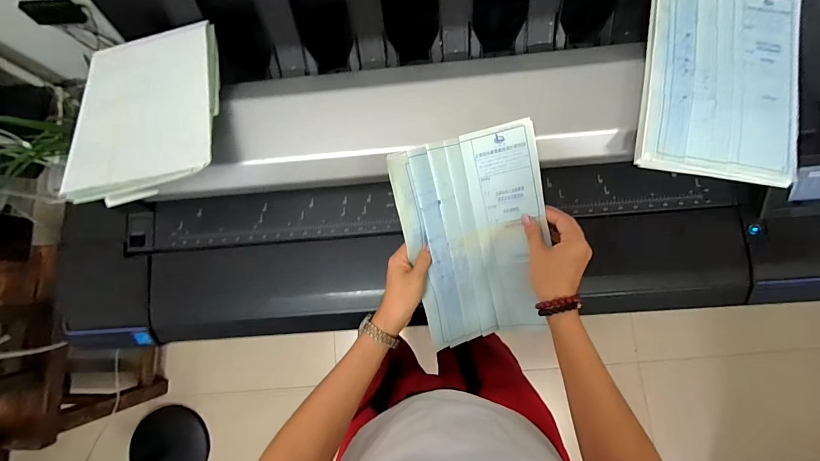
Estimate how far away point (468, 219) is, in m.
0.486
